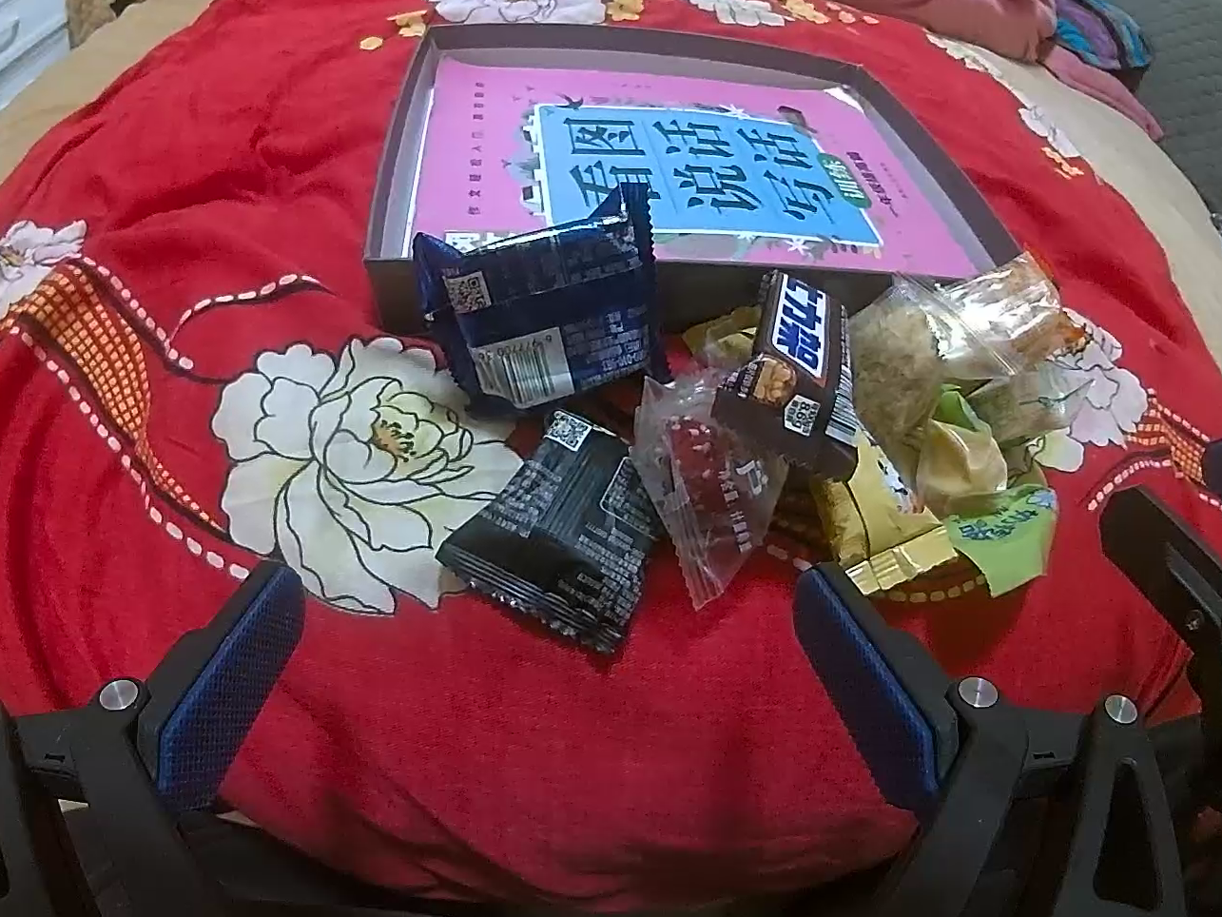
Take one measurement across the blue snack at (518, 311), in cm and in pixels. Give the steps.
Actual size: about 6.7 cm
Endpoints: (433, 330), (654, 281)
Apparent size = sqrt((654 - 433)^2 + (330 - 281)^2) = 226 px
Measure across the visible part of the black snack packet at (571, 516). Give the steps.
Actual size: about 5.6 cm
Endpoints: (522, 612), (613, 434)
Apparent size = sqrt((613 - 522)^2 + (612 - 434)^2) = 200 px
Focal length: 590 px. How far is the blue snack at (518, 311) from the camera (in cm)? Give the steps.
Depth = focal length * actual size / apparent size = 590 * 6.7 / 226 = 17.5 cm
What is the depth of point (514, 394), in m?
0.174
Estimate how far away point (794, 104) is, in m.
0.331
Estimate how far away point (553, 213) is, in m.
0.247
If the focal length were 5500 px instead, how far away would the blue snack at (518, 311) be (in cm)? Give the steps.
Depth = focal length * actual size / apparent size = 5500 * 6.7 / 226 = 163.1 cm
